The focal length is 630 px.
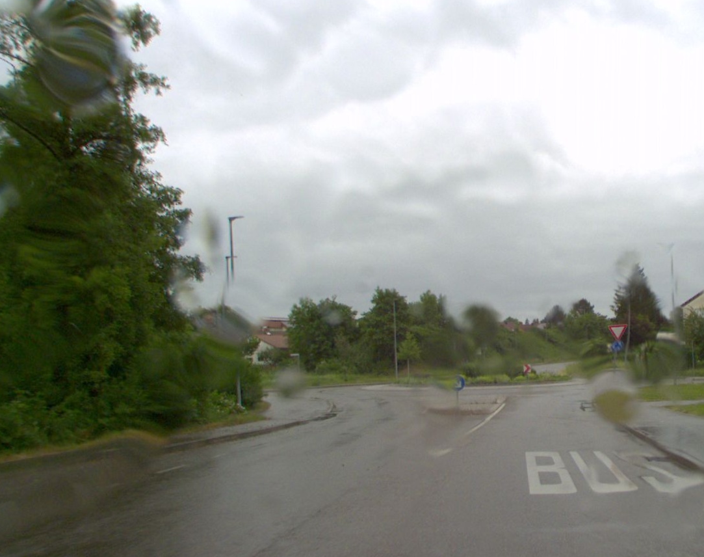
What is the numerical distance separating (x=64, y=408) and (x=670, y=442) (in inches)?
562

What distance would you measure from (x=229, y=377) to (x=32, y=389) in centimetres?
1302

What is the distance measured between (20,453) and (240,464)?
4.97 m

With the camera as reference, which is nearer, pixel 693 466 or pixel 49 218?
pixel 693 466

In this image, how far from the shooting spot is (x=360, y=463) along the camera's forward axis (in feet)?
35.4

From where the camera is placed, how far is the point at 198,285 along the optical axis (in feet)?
97.2

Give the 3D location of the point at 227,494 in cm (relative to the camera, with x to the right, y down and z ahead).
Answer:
(-155, 282, 862)

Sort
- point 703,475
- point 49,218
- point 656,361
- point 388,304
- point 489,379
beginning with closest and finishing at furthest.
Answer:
1. point 703,475
2. point 49,218
3. point 489,379
4. point 656,361
5. point 388,304

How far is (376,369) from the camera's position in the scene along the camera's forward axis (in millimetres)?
78622

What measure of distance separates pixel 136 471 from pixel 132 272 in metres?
6.84

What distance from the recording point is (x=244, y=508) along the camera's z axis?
25.1ft

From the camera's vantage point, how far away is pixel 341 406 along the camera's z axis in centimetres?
3167

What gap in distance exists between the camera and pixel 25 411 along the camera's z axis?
1508cm

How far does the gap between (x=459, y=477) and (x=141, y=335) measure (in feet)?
39.1

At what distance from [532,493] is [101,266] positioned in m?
14.1

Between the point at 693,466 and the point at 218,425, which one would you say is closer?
the point at 693,466

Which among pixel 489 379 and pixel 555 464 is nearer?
pixel 555 464

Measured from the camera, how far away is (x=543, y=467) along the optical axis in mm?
9146

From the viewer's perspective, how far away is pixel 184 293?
31490 millimetres

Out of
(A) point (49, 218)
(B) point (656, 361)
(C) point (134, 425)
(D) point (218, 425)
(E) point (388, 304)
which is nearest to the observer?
(C) point (134, 425)

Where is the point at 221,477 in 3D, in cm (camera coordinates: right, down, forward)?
(-191, 307, 1021)

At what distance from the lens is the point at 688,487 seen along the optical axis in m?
7.05

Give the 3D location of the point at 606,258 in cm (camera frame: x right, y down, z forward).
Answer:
(1163, -100, 2727)
